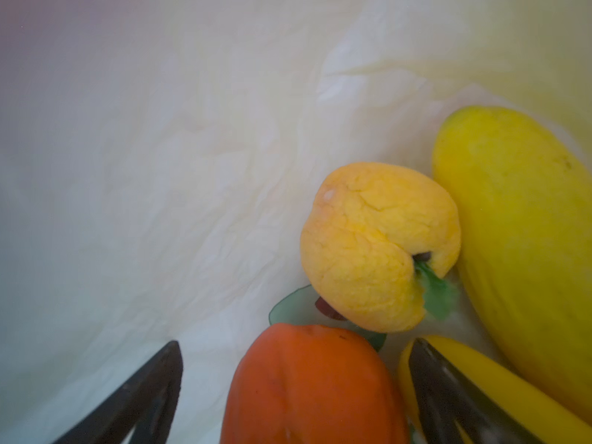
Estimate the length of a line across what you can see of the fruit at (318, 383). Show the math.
True size ≈ 6.1 cm
Opposite edges: (231, 383), (393, 383)
Apparent size = 393 - 231 = 162 px
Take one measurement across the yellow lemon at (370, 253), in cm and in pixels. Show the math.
True size ≈ 6.3 cm
Opposite edges: (337, 311), (418, 172)
Apparent size = √((418 - 337)² + (311 - 172)²) = 161 px
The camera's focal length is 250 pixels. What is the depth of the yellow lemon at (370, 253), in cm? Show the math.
Depth = focal length × true size / apparent size = 250 × 6.3 / 161 = 9.8 cm
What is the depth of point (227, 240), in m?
0.17
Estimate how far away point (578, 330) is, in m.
0.08
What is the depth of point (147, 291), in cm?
17.5
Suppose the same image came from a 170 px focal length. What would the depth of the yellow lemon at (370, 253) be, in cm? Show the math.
Depth = focal length × true size / apparent size = 170 × 6.3 / 161 = 6.7 cm
